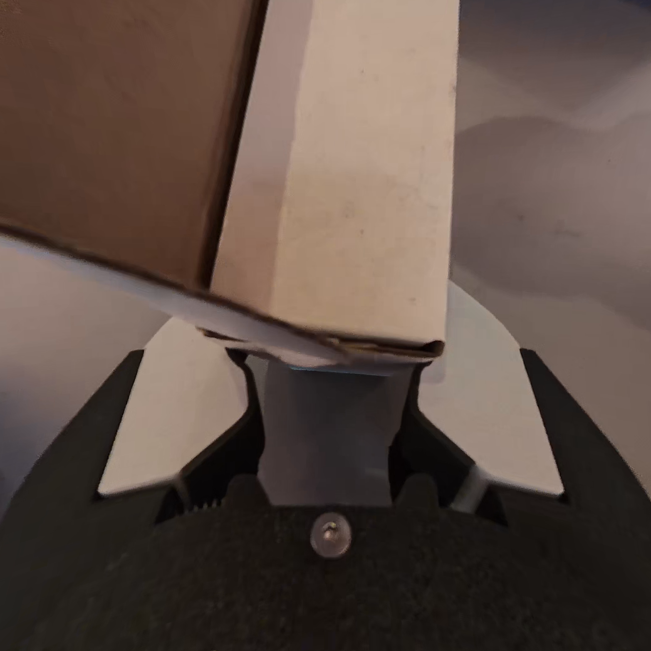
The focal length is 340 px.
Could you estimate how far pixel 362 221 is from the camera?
7.2 centimetres

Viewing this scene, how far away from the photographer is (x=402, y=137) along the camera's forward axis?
0.076 m

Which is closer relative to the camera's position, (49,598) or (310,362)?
(49,598)

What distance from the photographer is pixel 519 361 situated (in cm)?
8.4

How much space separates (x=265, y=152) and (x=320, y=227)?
2.3 cm

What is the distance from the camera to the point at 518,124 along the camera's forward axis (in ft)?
0.586

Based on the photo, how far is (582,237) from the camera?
0.162m

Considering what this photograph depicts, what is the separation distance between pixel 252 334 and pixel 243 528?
0.029 m

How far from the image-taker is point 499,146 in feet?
0.586

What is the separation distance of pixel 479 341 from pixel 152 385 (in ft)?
0.273

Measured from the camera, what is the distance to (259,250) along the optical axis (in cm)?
7.1

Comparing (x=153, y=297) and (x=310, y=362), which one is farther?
(x=310, y=362)

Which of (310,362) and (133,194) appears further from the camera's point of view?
(310,362)

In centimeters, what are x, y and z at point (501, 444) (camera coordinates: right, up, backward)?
(3.4, -2.3, -6.6)

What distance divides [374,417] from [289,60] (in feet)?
0.474

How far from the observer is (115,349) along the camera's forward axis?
0.199 metres

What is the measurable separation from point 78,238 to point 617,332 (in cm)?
20.1

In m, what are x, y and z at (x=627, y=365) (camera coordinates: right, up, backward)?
(0.138, -0.017, -0.150)

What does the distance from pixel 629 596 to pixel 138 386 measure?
94mm

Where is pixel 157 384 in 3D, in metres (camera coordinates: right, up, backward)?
(-0.039, -0.013, -0.081)

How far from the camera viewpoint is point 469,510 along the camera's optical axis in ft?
0.218
